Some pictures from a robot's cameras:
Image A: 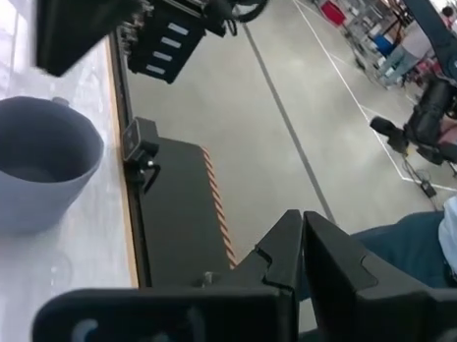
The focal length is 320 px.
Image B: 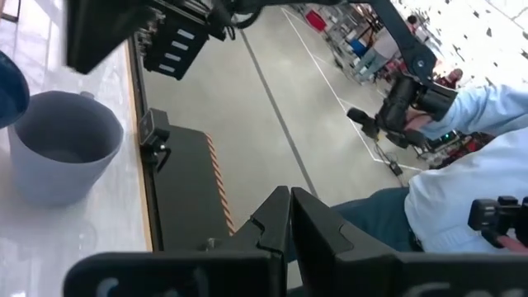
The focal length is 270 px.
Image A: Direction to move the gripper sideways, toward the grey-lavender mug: left.
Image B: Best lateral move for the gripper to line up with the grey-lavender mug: left.
